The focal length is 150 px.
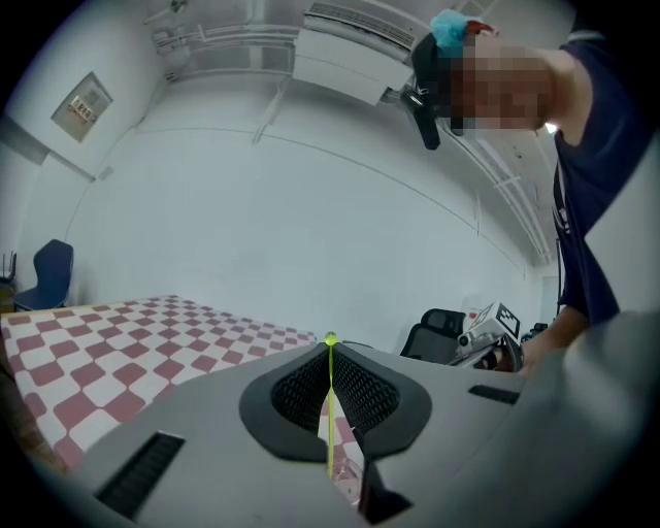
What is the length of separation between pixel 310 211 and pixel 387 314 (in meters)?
0.930

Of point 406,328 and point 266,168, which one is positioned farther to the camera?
point 406,328

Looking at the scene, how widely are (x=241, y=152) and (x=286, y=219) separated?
69.3 centimetres

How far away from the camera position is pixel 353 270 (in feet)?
3.501

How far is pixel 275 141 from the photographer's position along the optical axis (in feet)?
3.351

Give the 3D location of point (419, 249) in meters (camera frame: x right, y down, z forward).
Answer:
(0.763, -0.134, 1.216)

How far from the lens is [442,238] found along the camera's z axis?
4.258ft

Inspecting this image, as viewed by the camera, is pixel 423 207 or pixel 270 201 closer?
pixel 270 201

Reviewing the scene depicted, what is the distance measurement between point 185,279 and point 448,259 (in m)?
2.167

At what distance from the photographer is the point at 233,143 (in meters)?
0.945

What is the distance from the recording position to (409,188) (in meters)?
1.258

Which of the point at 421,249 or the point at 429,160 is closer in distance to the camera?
the point at 421,249

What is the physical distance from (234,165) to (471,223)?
8.148 ft

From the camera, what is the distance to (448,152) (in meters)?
1.493

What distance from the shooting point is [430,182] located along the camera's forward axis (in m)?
1.333

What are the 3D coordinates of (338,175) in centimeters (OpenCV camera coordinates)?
(7.1, -69.0, 110.7)

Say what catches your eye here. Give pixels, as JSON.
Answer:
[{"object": "thin yellow-green stick", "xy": [330, 414]}]

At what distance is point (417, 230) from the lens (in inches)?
48.34
